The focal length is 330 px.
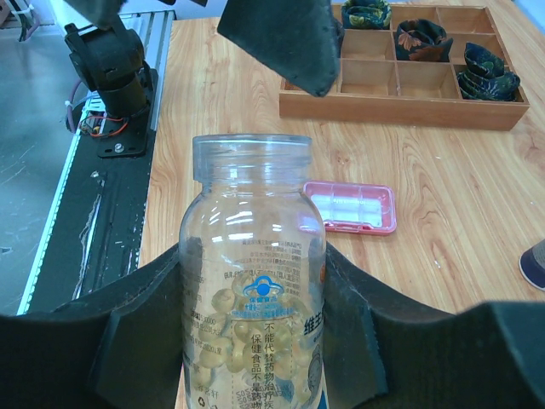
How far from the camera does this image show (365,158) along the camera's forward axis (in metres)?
0.471

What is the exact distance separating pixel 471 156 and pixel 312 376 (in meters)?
0.467

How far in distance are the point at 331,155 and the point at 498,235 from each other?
231 mm

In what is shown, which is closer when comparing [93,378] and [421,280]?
[93,378]

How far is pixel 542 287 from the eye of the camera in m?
0.357

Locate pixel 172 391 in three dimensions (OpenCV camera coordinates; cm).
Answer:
(-3.2, 6.2, 10.7)

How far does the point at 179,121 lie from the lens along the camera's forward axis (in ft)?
1.722

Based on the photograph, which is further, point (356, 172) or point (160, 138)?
point (160, 138)

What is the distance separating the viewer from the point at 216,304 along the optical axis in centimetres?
9.4

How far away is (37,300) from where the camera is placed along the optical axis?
0.373m

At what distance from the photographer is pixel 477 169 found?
1.487ft

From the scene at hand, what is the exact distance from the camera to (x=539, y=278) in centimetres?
35.3

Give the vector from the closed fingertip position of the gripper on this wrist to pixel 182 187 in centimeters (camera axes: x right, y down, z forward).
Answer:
(-11.3, -3.9, 30.5)

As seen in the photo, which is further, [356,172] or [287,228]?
[356,172]

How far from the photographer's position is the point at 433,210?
0.421 meters

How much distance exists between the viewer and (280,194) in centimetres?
9.5

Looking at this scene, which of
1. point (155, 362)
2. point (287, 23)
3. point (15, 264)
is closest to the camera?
point (155, 362)

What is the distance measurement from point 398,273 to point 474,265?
0.091 meters

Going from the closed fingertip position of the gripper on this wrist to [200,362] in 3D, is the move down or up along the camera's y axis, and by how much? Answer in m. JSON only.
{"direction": "down", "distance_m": 0.028}

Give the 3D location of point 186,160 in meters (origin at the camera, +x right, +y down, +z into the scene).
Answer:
(-0.121, -0.061, 0.481)

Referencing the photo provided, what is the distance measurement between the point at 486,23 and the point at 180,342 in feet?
2.336

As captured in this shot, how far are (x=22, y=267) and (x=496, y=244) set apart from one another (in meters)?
0.571

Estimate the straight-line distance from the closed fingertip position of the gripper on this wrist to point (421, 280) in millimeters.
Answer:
294

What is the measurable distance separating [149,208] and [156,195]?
0.81 inches

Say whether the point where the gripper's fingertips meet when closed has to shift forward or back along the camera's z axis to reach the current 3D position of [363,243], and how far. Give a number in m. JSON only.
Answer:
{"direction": "forward", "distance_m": 0.251}

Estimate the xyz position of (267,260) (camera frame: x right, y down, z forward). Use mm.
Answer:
(-1, 16, 92)

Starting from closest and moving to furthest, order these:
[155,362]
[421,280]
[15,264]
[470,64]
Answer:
[155,362], [421,280], [15,264], [470,64]
